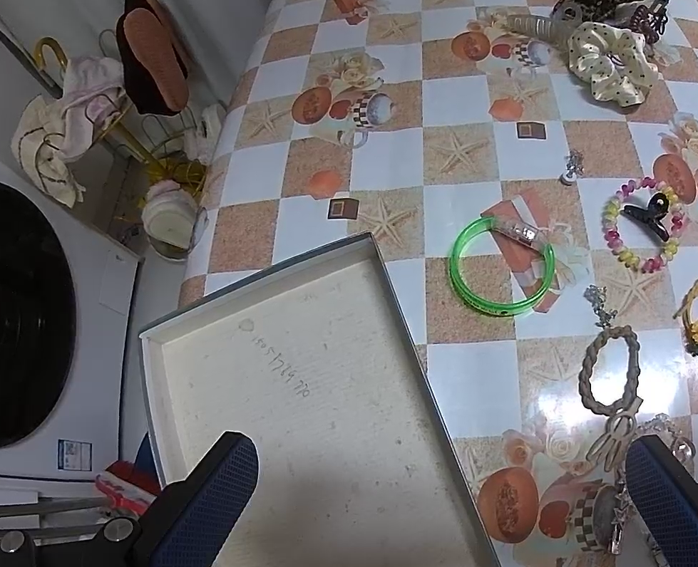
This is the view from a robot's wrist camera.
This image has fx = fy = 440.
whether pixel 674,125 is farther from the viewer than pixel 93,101 Nope.
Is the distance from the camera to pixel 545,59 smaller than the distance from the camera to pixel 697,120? Nope.
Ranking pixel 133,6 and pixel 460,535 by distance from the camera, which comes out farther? Pixel 133,6.
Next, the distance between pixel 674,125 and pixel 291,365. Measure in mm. 400 mm.
